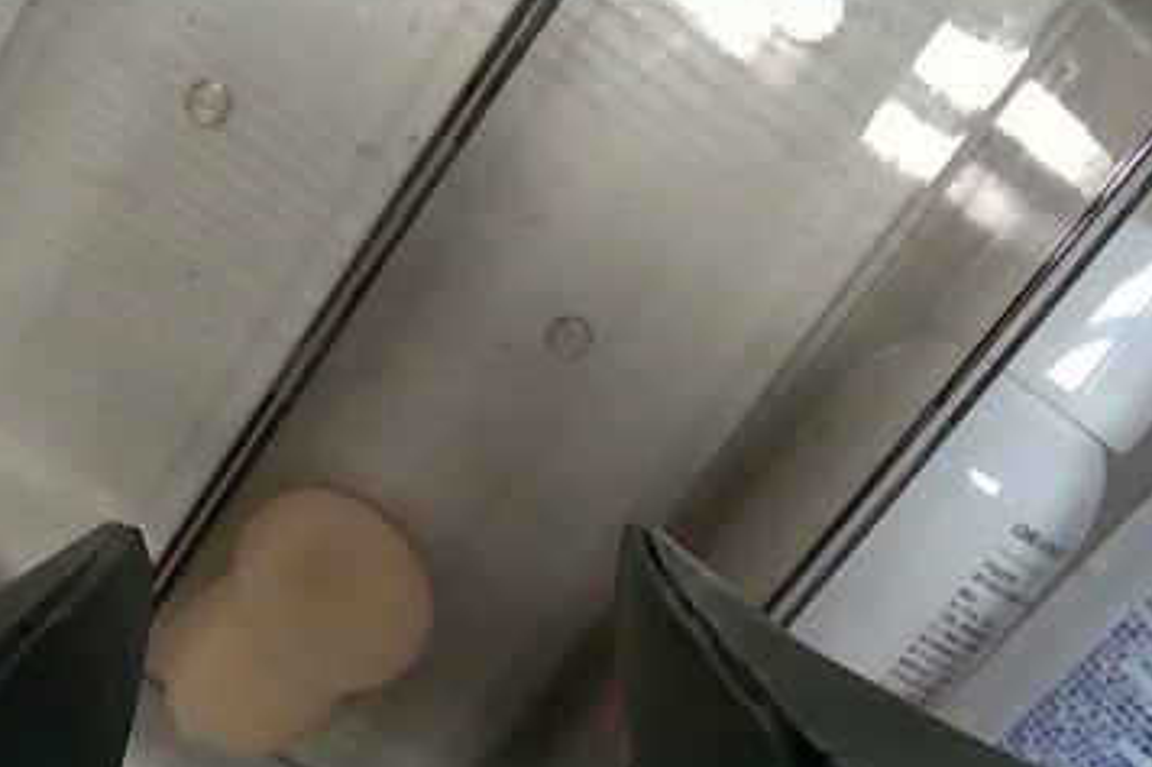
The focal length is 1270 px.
Prompt: Project the centers of the round beige puff near (338, 597) and the white cap near (1150, 312) onto the image's horizontal axis. Which end of the resulting interval, left or right, comes from the round beige puff near (338, 597)?
(a) right
(b) left
Response: (b)

Prompt: Suppose a robot labels objects in order along a horizontal pass, and the white cap near (1150, 312) gets an earlier label than the round beige puff near (338, 597). Did it start at the left or right?
(a) left
(b) right
Response: (b)

